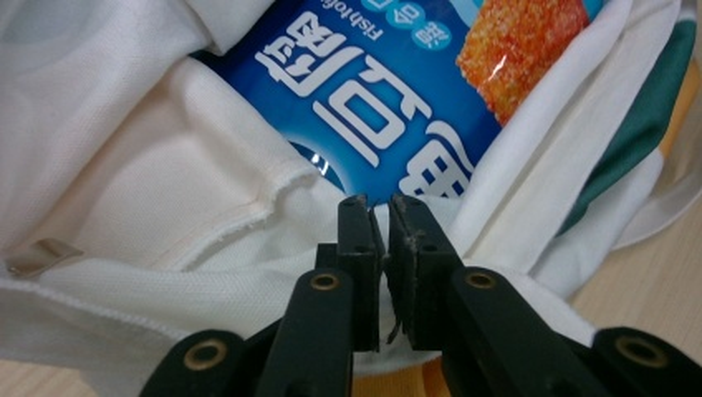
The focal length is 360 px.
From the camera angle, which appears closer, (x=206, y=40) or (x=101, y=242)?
(x=101, y=242)

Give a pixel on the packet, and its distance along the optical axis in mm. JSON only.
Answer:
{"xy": [373, 124], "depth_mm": 145}

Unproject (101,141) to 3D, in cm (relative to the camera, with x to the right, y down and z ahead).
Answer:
(-7.9, -1.8, 11.3)

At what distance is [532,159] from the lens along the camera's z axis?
12.5 cm

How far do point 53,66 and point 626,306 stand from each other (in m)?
0.267

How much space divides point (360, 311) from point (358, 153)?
7.8 centimetres

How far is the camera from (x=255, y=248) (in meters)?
0.116

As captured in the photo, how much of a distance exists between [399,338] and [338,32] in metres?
0.133

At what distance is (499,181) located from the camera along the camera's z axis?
0.387 feet

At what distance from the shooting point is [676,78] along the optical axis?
143 mm

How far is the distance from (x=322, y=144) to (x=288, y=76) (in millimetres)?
36

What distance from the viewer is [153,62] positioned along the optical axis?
121 millimetres

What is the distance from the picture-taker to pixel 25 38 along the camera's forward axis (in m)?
0.116

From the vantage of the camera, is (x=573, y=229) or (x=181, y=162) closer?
(x=181, y=162)

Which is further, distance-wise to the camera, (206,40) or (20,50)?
(206,40)

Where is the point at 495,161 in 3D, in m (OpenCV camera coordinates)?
(0.048, -0.012, 0.120)

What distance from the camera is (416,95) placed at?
0.486ft

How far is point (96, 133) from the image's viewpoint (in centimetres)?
11.2
